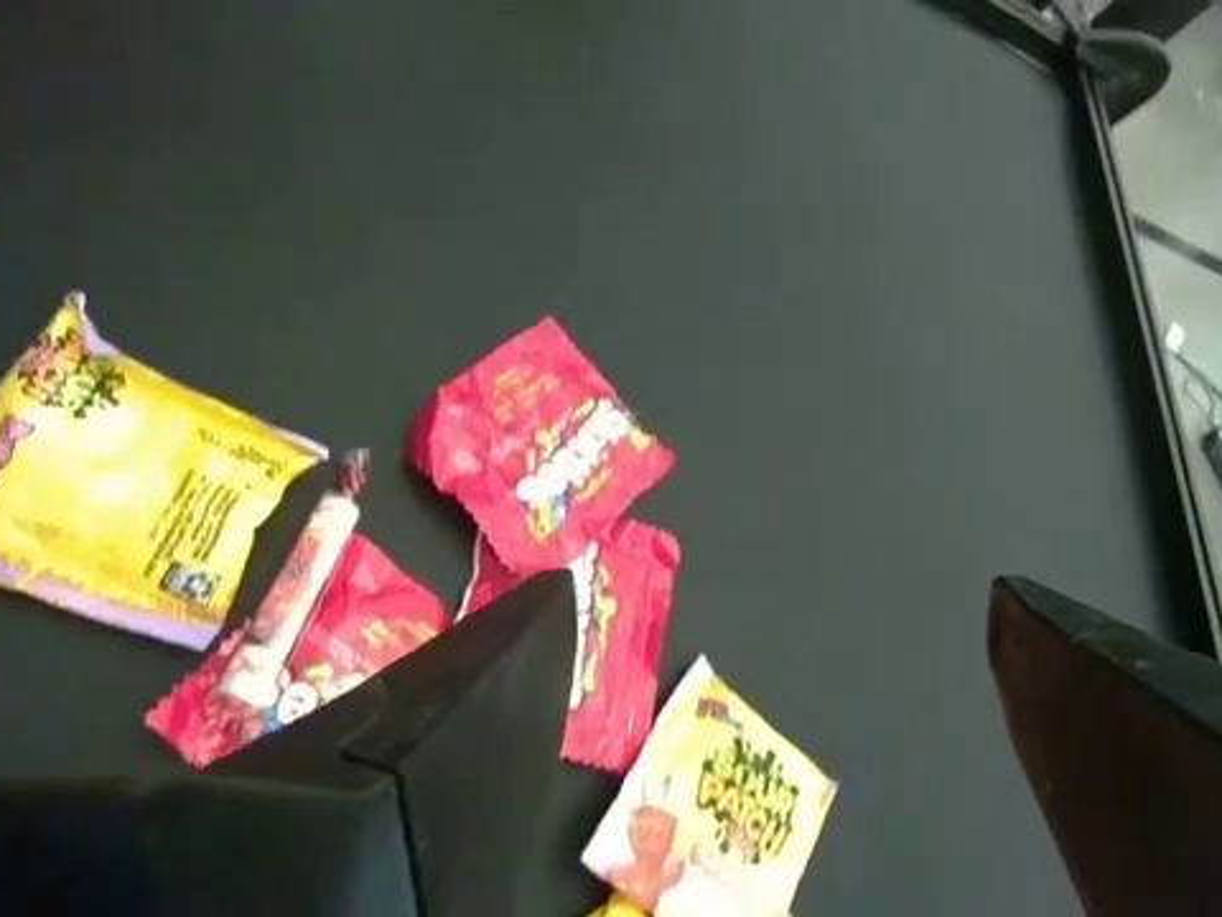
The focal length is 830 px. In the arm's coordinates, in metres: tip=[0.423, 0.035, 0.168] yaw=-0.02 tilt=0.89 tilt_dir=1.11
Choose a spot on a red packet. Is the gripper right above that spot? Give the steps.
Red packet: pixel (533, 447)
Where the gripper would land: (476, 731)
Gap right in the image ≈ 0.005 m
Gap up in the image ≈ 0.091 m
Image right, in the arm's axes = (cos(yaw), sin(yaw)) = (cos(-0.02), sin(-0.02)) = (1.000, -0.020)
Image up, in the arm's axes = (-sin(yaw), cos(yaw)) = (0.020, 1.000)
Move = gap right × image right + gap up × image up = 0.005 × (1.000, -0.020) + 0.091 × (0.020, 1.000) = (0.007, 0.091) m
New position = tip + move = (0.423, 0.035) + (0.007, 0.091) = (0.430, 0.126) m
Distance to move = √(0.007² + 0.091²) = 0.091 m
Lined up (within 0.02 m)? 0.091 ≥ 0.02, so no
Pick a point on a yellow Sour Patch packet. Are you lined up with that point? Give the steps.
Yellow Sour Patch packet: pixel (108, 497)
Where the gripper would land: (476, 731)
Gap right in the image ≈ -0.105 m
Gap up in the image ≈ 0.048 m
Image right, in the arm's axes = (cos(yaw), sin(yaw)) = (cos(-0.02), sin(-0.02)) = (1.000, -0.020)
Image up, in the arm's axes = (-sin(yaw), cos(yaw)) = (0.020, 1.000)
Move = gap right × image right + gap up × image up = -0.105 × (1.000, -0.020) + 0.048 × (0.020, 1.000) = (-0.104, 0.050) m
New position = tip + move = (0.423, 0.035) + (-0.104, 0.050) = (0.319, 0.085) m
Distance to move = √((-0.104)² + 0.050²) = 0.115 m
Lined up (within 0.02 m)? 0.115 ≥ 0.02, so no
